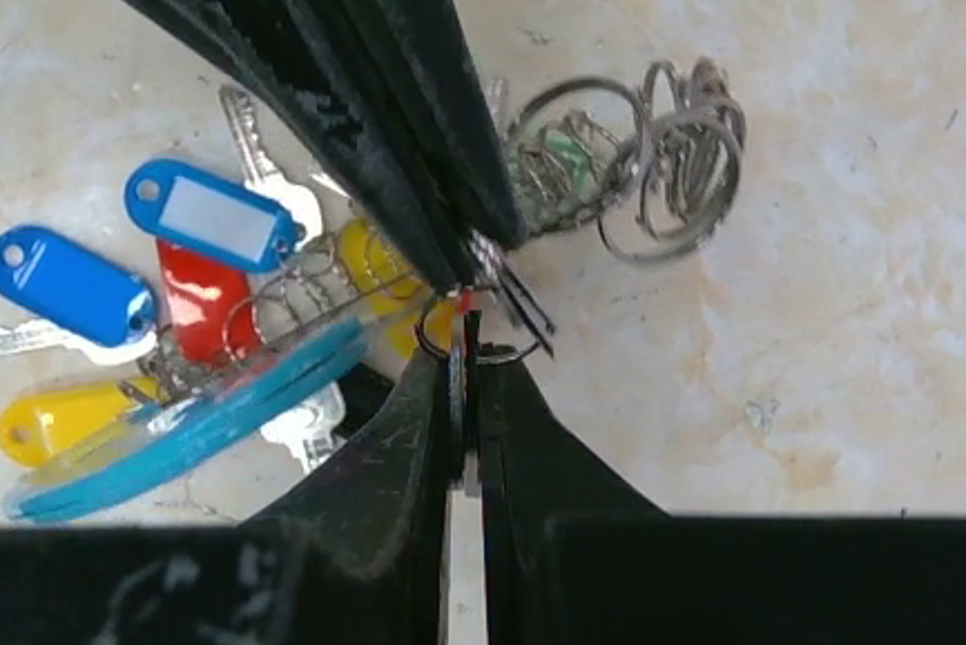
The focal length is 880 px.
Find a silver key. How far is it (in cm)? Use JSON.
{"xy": [264, 177], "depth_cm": 25.3}
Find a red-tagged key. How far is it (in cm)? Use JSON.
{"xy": [204, 291], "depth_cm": 25.0}
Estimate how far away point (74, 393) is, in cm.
24.4
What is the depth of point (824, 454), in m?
0.285
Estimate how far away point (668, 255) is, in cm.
27.6
